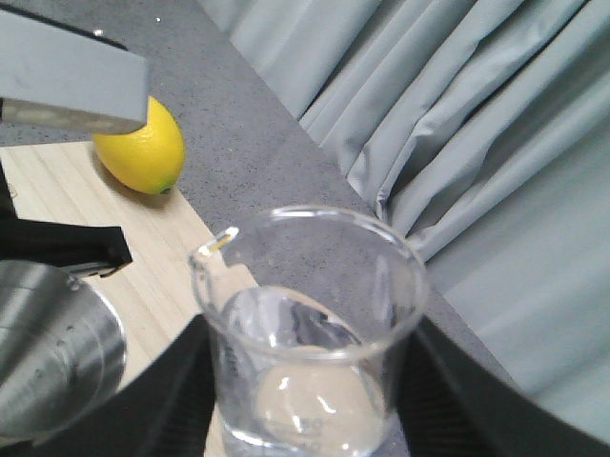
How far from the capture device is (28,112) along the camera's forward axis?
12.0 centimetres

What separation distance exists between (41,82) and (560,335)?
62.8 cm

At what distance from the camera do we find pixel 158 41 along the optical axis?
2.032ft

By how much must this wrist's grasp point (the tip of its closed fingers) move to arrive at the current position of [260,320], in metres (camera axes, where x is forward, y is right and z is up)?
(0.028, -0.015, 0.000)

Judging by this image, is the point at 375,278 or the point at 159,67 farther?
the point at 159,67

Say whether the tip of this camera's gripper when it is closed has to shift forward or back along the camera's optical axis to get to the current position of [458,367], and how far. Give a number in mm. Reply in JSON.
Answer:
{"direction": "back", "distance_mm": 32}

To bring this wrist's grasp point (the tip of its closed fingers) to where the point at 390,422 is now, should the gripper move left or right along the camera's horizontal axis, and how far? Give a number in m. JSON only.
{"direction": "right", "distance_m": 0.020}

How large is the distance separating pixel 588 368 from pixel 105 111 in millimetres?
640

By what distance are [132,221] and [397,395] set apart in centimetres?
29.5

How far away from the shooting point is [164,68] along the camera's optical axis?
22.95 inches

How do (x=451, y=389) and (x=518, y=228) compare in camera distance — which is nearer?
(x=451, y=389)

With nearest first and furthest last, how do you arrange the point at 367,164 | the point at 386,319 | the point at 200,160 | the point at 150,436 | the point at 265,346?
the point at 150,436
the point at 265,346
the point at 386,319
the point at 200,160
the point at 367,164

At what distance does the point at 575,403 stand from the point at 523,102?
38.2 centimetres

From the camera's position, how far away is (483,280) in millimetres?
640

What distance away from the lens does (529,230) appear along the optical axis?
0.603 metres

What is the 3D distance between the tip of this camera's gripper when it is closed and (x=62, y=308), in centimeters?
6.7

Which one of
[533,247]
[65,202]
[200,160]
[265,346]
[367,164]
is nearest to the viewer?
[265,346]

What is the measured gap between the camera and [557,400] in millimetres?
607

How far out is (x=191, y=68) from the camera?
2.057 feet

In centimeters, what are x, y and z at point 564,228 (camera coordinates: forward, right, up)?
(57.7, 31.4, -1.2)

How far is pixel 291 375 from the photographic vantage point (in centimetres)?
10.2

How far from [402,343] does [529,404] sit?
3.3cm

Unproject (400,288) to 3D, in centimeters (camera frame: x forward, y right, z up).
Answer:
(17.2, 3.4, -2.6)

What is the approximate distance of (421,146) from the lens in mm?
613

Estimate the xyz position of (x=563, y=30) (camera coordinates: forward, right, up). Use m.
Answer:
(0.512, 0.278, 0.204)

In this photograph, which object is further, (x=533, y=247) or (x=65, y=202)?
(x=533, y=247)

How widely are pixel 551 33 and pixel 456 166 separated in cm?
17.6
